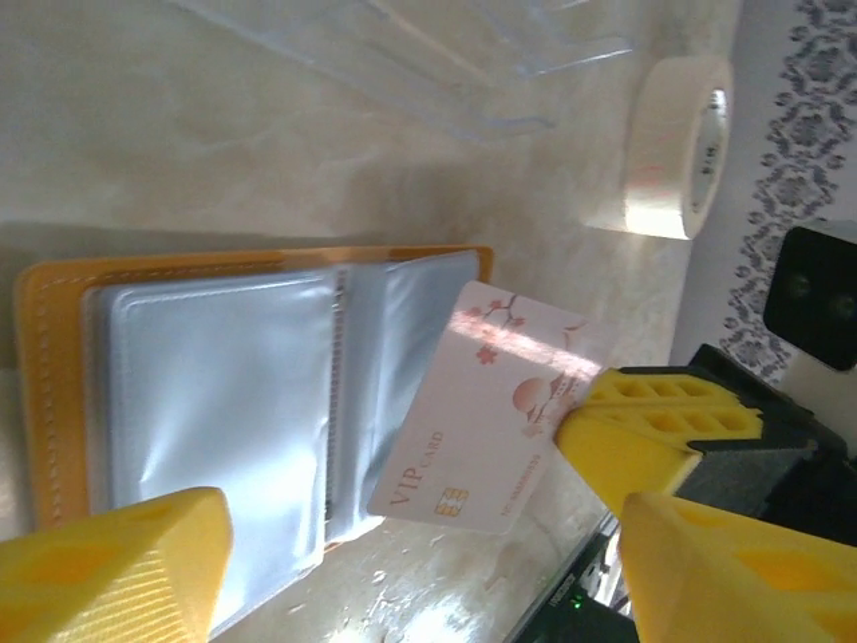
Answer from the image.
The orange wallet stays put; to reach it, must the pale credit card move farther from the camera or closer to it?
a: farther
b: closer
Answer: b
Quick check: is the gripper on the right side of the pale credit card?
a: Yes
b: No
Answer: b
Should the robot shift its gripper right or left to close the space between the gripper and the orange wallet?
a: left
b: right
Answer: a
